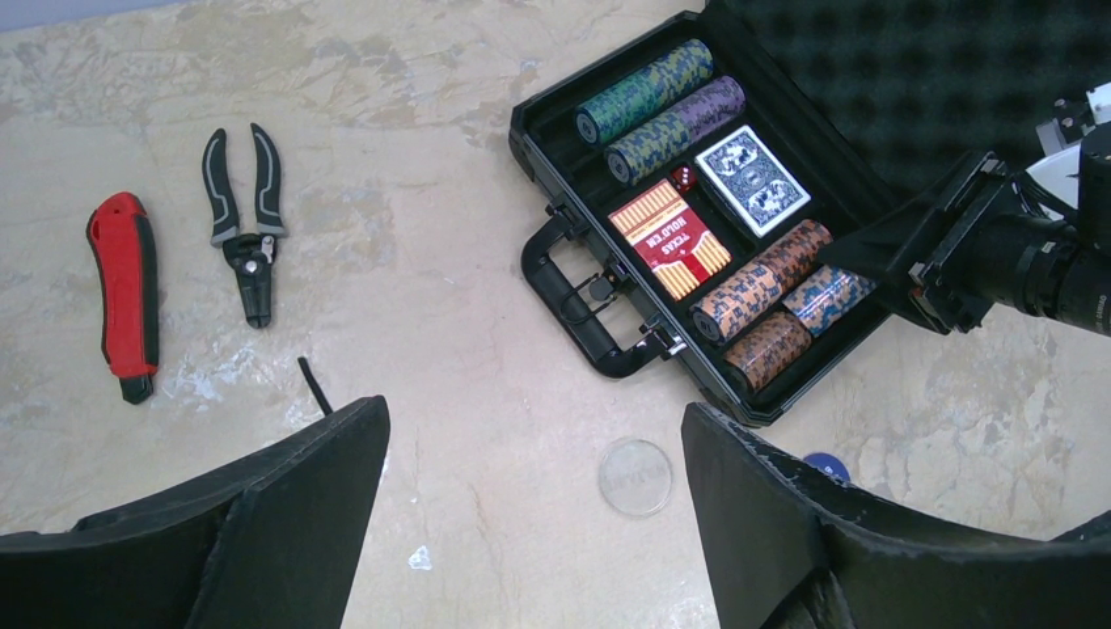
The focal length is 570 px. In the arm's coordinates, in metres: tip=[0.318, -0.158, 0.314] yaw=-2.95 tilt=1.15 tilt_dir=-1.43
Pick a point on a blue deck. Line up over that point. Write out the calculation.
Blue deck: at (751, 181)
Spot straight below the gripper: (504, 467)
Error right in the image ≈ 0.209 m
Error up in the image ≈ 0.247 m
Image right, in the arm's axes = (cos(yaw), sin(yaw)) = (cos(-2.95), sin(-2.95)) = (-0.982, -0.190)
Image up, in the arm's axes = (-sin(yaw), cos(yaw)) = (0.190, -0.982)
Move = error right × image right + error up × image up = 0.209 × (-0.982, -0.190) + 0.247 × (0.190, -0.982) = (-0.158, -0.282) m
Target = tip + move = (0.318, -0.158) + (-0.158, -0.282) = (0.160, -0.440) m
Length of the move = √((-0.158)² + (-0.282)²) = 0.323 m
Lined up before moving (within 0.02 m)? 0.323 ≥ 0.02, so no
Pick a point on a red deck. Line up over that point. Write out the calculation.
Red deck: at (668, 237)
Spot straight below the gripper: (504, 467)
Error right in the image ≈ 0.130 m
Error up in the image ≈ 0.186 m
Image right, in the arm's axes = (cos(yaw), sin(yaw)) = (cos(-2.95), sin(-2.95)) = (-0.982, -0.190)
Image up, in the arm's axes = (-sin(yaw), cos(yaw)) = (0.190, -0.982)
Move = error right × image right + error up × image up = 0.130 × (-0.982, -0.190) + 0.186 × (0.190, -0.982) = (-0.092, -0.207) m
Target = tip + move = (0.318, -0.158) + (-0.092, -0.207) = (0.226, -0.365) m
Length of the move = √((-0.092)² + (-0.207)²) = 0.227 m
Lined up before moving (within 0.02 m)? 0.227 ≥ 0.02, so no
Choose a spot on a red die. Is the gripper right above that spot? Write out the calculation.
Red die: at (680, 178)
Spot straight below the gripper: (504, 467)
Error right in the image ≈ 0.144 m
Error up in the image ≈ 0.244 m
Image right, in the arm's axes = (cos(yaw), sin(yaw)) = (cos(-2.95), sin(-2.95)) = (-0.982, -0.190)
Image up, in the arm's axes = (-sin(yaw), cos(yaw)) = (0.190, -0.982)
Move = error right × image right + error up × image up = 0.144 × (-0.982, -0.190) + 0.244 × (0.190, -0.982) = (-0.095, -0.267) m
Target = tip + move = (0.318, -0.158) + (-0.095, -0.267) = (0.223, -0.425) m
Length of the move = √((-0.095)² + (-0.267)²) = 0.283 m
Lined up (within 0.02 m)? 0.283 ≥ 0.02, so no
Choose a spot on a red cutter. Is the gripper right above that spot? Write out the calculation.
Red cutter: at (125, 294)
Spot straight below the gripper: (504, 467)
Error right in the image ≈ -0.286 m
Error up in the image ≈ 0.119 m
Image right, in the arm's axes = (cos(yaw), sin(yaw)) = (cos(-2.95), sin(-2.95)) = (-0.982, -0.190)
Image up, in the arm's axes = (-sin(yaw), cos(yaw)) = (0.190, -0.982)
Move = error right × image right + error up × image up = -0.286 × (-0.982, -0.190) + 0.119 × (0.190, -0.982) = (0.303, -0.063) m
Target = tip + move = (0.318, -0.158) + (0.303, -0.063) = (0.621, -0.221) m
Length of the move = √(0.303² + (-0.063)²) = 0.309 m
Lined up (within 0.02 m)? 0.309 ≥ 0.02, so no
